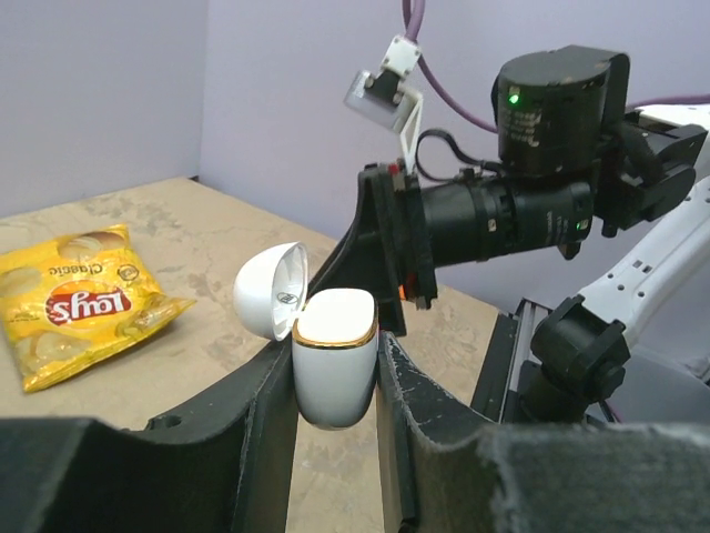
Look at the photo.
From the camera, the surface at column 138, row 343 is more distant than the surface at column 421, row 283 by 20.6 cm.
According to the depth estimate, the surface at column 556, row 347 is 44.2 cm from the camera.
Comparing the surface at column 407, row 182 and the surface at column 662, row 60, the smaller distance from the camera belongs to the surface at column 407, row 182.
